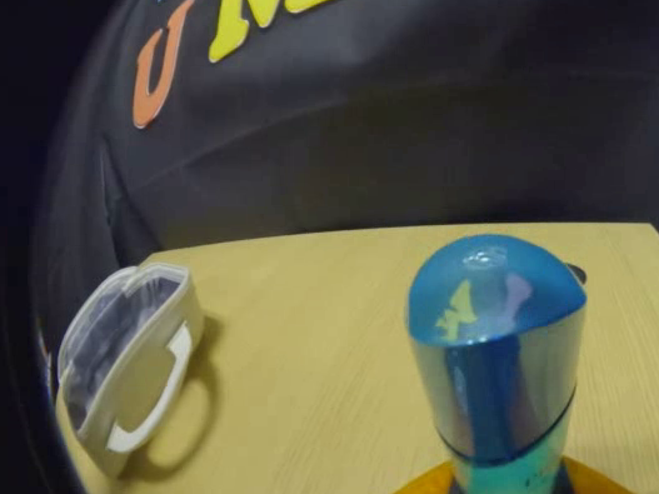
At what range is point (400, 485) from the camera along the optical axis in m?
0.188

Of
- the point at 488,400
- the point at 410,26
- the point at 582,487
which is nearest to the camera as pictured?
the point at 488,400

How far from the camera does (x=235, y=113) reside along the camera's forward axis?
23.88 inches

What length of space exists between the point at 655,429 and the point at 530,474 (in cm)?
16.2

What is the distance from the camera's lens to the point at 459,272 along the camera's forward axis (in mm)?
71

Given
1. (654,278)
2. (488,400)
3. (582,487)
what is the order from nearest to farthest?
(488,400), (582,487), (654,278)

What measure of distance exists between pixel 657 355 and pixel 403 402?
19.3 centimetres

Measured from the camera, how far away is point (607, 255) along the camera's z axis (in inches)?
13.27

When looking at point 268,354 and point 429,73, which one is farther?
point 429,73

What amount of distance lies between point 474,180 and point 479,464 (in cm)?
46.1

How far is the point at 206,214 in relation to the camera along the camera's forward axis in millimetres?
723

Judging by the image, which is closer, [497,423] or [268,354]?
[497,423]

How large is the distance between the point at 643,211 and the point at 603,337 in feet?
0.936

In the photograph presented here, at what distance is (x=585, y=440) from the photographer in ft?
0.539

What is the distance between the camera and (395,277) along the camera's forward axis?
0.416 metres

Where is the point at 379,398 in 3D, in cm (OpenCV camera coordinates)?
(2.9, 12.1, 26.1)

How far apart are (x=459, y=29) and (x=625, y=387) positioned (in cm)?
45.4

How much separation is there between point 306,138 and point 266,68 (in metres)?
0.147

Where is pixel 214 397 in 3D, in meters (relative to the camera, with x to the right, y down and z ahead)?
(-0.117, 0.139, 0.319)

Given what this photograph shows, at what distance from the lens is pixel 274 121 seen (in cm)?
57.5

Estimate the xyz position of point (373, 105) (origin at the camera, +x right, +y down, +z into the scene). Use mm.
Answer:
(41, -208, 489)

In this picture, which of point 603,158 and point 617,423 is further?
point 603,158

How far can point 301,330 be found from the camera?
0.374 metres
